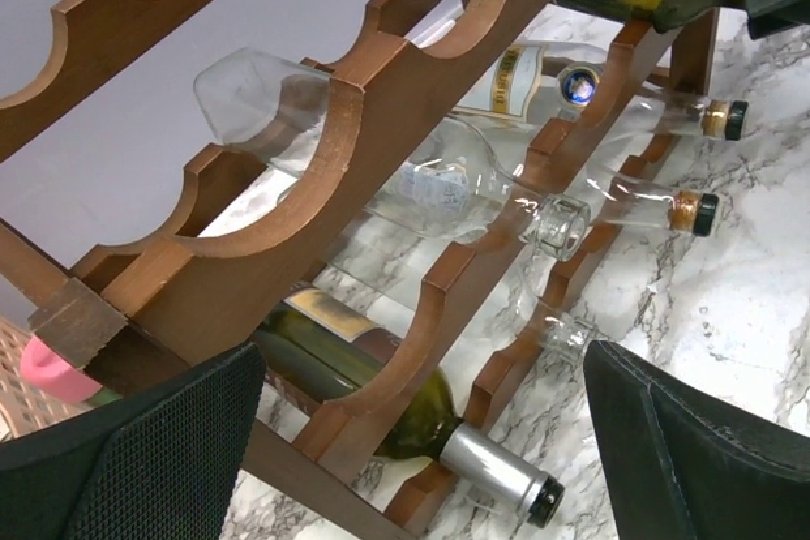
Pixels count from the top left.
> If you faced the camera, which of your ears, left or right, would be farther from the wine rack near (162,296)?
left
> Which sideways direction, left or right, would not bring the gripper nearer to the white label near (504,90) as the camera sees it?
left
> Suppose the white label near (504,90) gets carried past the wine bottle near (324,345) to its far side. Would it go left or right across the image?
left
